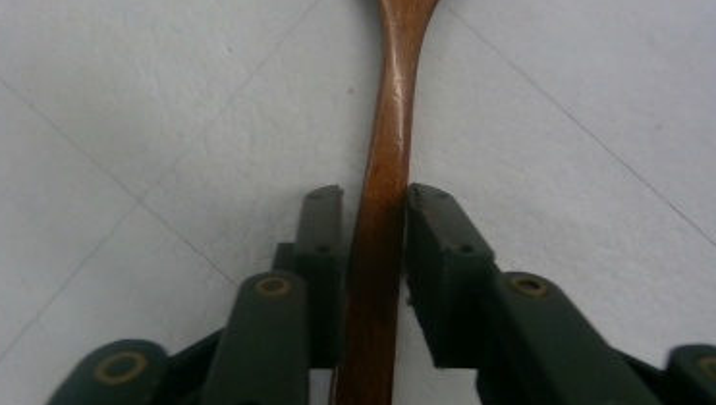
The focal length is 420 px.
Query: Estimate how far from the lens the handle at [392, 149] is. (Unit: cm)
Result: 9.2 cm
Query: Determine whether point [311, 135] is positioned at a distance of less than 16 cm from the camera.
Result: Yes
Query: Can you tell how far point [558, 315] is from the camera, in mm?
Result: 62 mm
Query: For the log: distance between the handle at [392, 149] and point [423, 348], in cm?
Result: 5.6 cm
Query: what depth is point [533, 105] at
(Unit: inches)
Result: 4.5 in
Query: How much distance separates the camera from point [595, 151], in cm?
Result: 11.7 cm
